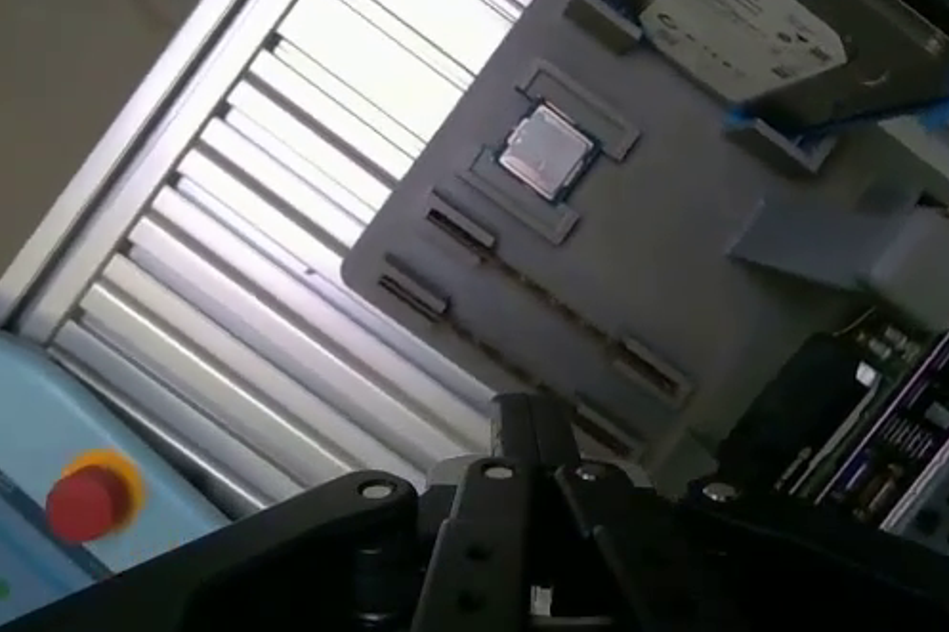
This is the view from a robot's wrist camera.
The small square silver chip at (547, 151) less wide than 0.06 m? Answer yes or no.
Yes
